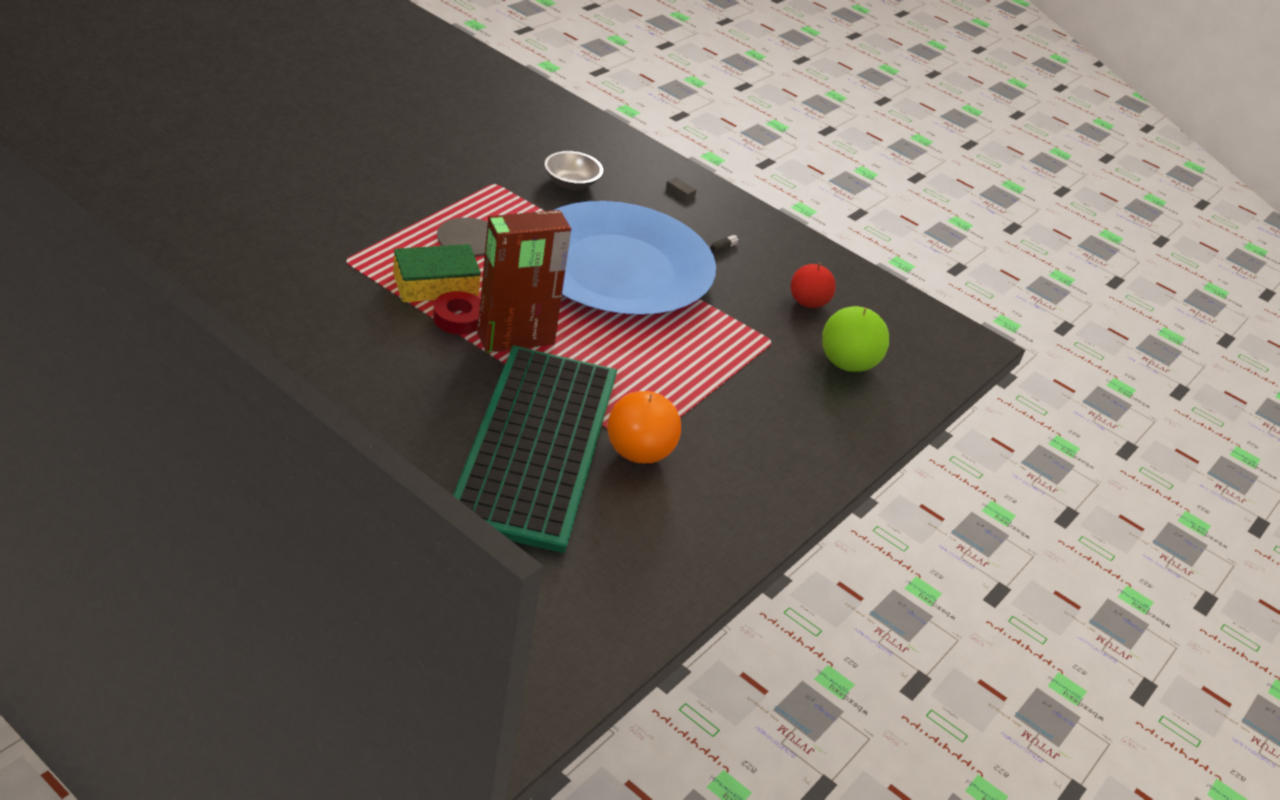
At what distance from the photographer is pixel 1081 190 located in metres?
3.859

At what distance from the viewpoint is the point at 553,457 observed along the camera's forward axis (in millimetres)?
1460

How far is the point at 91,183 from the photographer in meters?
1.740

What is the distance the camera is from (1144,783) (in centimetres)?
228.6

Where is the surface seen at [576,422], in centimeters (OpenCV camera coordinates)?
(-7.2, 2.6, 151.0)

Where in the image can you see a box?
[523, 279]

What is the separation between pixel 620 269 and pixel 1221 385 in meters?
2.051

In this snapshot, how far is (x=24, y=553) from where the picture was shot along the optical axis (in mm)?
1611

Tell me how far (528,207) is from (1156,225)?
252.3 cm

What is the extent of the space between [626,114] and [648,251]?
2065mm

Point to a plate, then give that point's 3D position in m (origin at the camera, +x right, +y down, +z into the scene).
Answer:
(633, 259), at (-0.009, -0.190, 1.790)

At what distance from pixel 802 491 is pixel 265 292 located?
696 millimetres

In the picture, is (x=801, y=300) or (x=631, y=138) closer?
(x=801, y=300)

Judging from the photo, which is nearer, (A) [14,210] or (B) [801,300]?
(A) [14,210]

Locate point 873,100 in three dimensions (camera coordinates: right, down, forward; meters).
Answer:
(0.720, -0.924, 4.089)

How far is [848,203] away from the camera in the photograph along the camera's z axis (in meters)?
3.599

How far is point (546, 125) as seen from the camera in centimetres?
203.6

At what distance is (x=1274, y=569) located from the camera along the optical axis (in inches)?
108.30

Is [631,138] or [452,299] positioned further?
[631,138]
